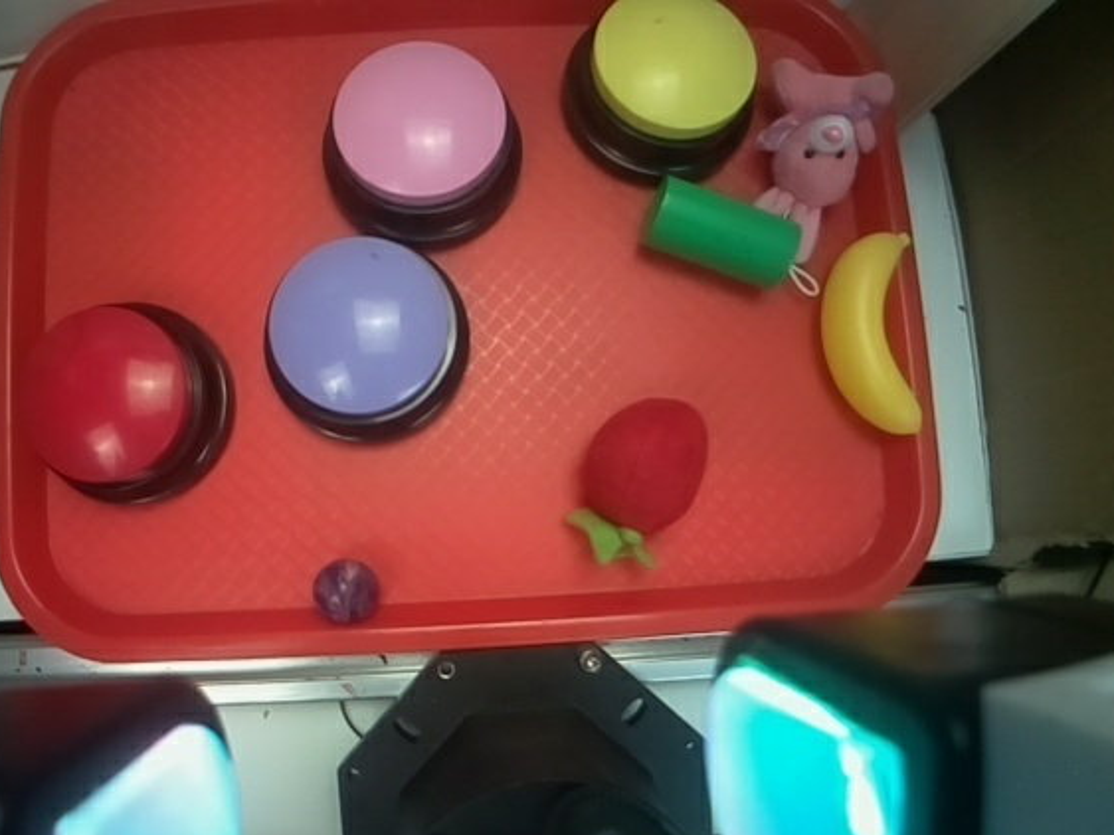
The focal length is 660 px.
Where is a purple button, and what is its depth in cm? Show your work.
Position in the image: (361, 327)
Endpoints: (366, 236), (366, 440)
Size in the image = 440 - 236 = 204 px
True size: about 8.0 cm
Distance from the camera = focal length * true size / size in the image = 660 * 8.0 / 204 = 25.9 cm
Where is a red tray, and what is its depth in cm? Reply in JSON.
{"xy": [531, 299], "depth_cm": 28.8}
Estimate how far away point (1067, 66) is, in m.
0.23
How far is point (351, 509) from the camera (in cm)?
28.2
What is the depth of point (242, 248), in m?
0.29
